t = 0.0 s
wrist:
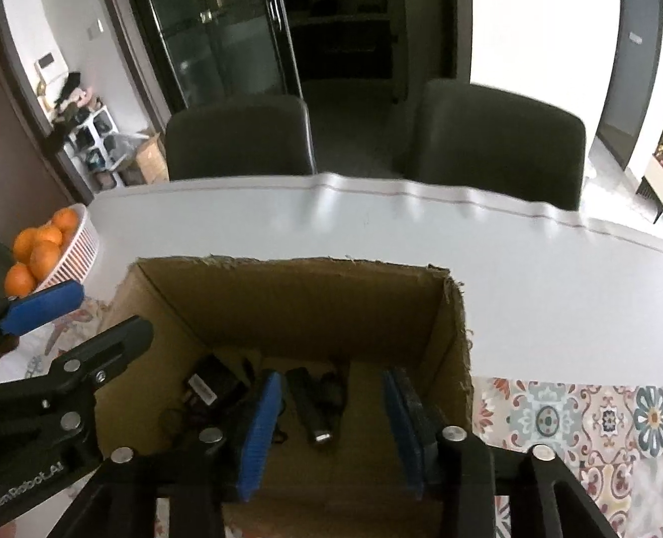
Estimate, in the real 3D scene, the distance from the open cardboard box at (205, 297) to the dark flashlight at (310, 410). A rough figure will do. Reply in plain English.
The distance separating the open cardboard box at (205, 297) and the dark flashlight at (310, 410) is roughly 13cm.
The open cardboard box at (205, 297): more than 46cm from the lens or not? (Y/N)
N
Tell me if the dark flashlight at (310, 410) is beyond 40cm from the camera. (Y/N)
N
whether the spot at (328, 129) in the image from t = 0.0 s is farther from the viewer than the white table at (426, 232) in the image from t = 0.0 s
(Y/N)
Y
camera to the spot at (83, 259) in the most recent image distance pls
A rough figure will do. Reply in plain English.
Measured from the camera, the spot at (83, 259) in the most recent image is 43cm away.
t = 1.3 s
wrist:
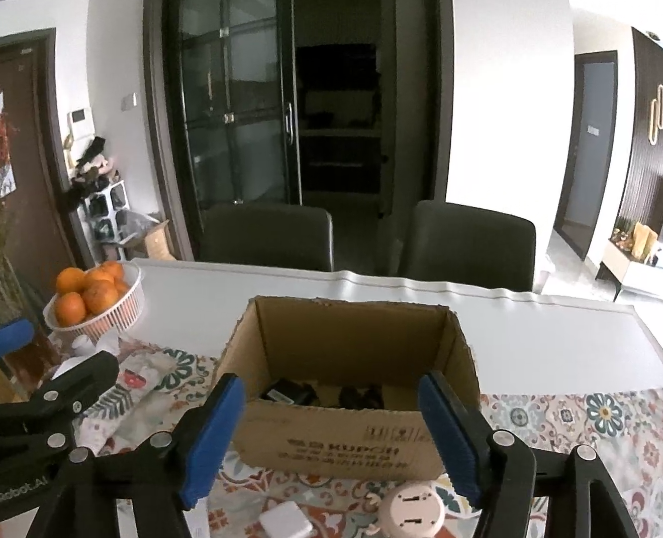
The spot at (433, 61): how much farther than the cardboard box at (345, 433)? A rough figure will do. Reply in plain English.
The camera's distance to the spot at (433, 61) is greater than its distance to the cardboard box at (345, 433) by 96cm.
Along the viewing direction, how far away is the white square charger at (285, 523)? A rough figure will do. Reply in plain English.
The camera sees the white square charger at (285, 523) at a depth of 23cm.
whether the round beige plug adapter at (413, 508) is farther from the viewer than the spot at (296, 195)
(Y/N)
N
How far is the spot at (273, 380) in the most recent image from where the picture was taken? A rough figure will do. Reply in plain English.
The range from the camera to the spot at (273, 380) in the most recent image is 42cm.
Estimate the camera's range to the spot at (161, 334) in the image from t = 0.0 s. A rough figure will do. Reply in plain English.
The estimated depth of the spot at (161, 334) in the image from t = 0.0 s from the camera is 24cm.
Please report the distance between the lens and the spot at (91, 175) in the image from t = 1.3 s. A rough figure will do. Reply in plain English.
The camera sees the spot at (91, 175) in the image from t = 1.3 s at a depth of 140cm.
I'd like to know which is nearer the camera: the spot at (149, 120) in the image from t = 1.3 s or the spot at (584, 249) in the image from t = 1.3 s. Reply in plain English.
Of the spot at (149, 120) in the image from t = 1.3 s and the spot at (584, 249) in the image from t = 1.3 s, the lower depth value goes to the spot at (149, 120) in the image from t = 1.3 s.
